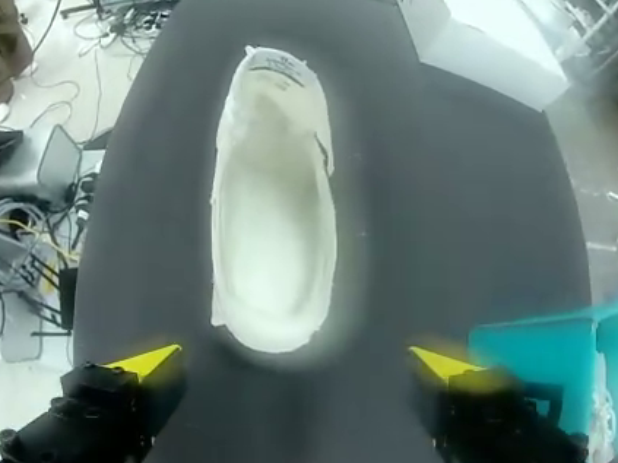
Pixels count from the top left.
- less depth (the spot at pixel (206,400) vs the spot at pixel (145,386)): spot at pixel (145,386)
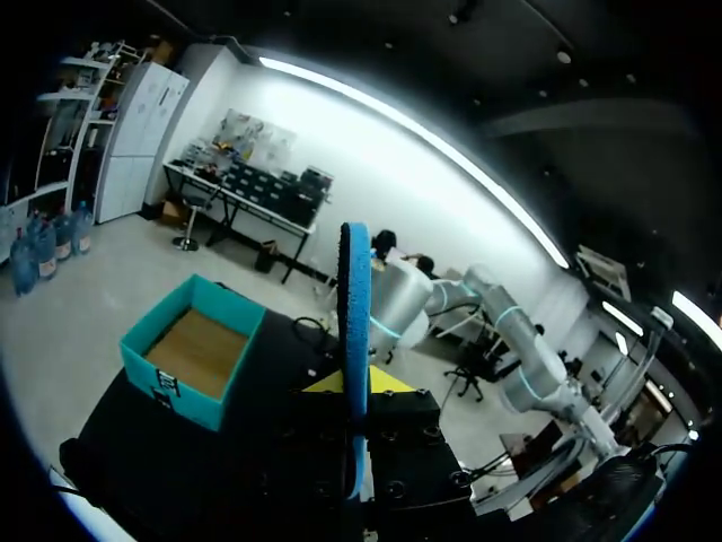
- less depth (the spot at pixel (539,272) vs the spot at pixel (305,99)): spot at pixel (305,99)
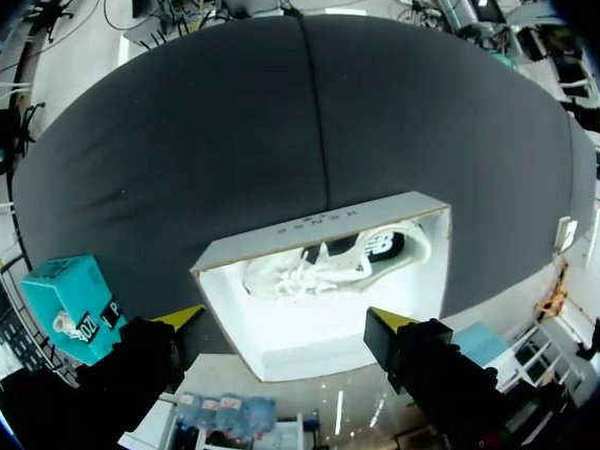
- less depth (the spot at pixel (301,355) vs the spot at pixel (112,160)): spot at pixel (112,160)
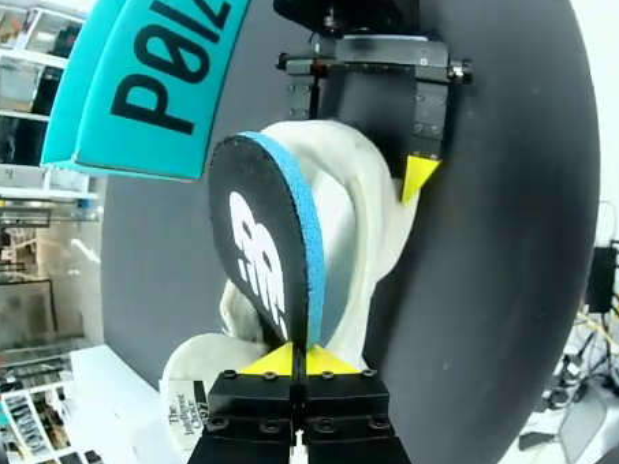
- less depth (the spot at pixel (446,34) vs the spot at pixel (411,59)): spot at pixel (411,59)
